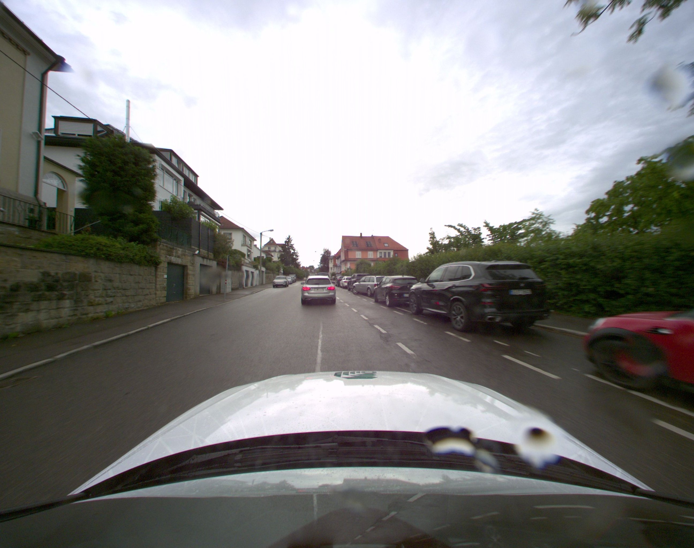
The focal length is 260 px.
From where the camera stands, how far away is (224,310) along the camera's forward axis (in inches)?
451

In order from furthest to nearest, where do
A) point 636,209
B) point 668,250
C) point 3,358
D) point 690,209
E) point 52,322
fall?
point 636,209, point 690,209, point 52,322, point 668,250, point 3,358

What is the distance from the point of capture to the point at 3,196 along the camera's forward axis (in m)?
10.6

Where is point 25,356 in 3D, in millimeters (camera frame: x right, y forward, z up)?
(-6477, 5155, -1654)

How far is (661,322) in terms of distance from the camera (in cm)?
295

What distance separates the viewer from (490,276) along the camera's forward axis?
589 cm

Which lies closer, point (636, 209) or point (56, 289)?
point (56, 289)

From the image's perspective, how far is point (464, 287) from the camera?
6390 mm

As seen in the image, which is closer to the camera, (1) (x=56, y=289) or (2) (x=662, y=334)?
(2) (x=662, y=334)

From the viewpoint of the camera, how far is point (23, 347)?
5.80 metres

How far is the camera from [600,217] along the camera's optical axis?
671 inches

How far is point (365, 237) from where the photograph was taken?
75.4 metres

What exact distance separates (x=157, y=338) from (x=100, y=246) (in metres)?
5.34

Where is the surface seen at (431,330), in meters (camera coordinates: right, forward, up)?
(1.95, 6.39, -1.42)

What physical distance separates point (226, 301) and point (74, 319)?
7.82 metres

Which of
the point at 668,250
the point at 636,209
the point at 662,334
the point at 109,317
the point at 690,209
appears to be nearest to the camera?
the point at 662,334

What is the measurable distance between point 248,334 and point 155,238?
9.82m

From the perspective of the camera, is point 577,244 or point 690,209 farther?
point 690,209

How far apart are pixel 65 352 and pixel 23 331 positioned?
114 inches

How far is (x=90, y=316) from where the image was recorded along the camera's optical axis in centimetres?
891

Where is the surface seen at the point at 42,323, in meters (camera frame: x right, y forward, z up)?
(-8.63, 7.25, -1.40)

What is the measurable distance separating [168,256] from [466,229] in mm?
18527

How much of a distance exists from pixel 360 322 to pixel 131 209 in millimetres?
12081
